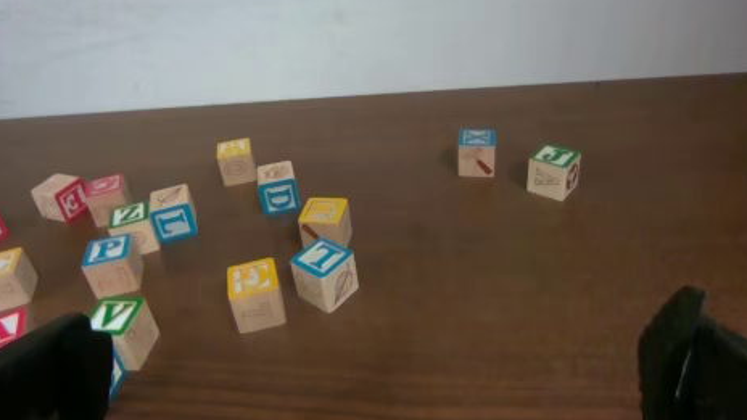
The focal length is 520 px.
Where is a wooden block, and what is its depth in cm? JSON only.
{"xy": [554, 164], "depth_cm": 40.1}
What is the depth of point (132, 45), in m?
0.629
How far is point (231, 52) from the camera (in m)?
0.622
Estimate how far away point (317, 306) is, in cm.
33.6
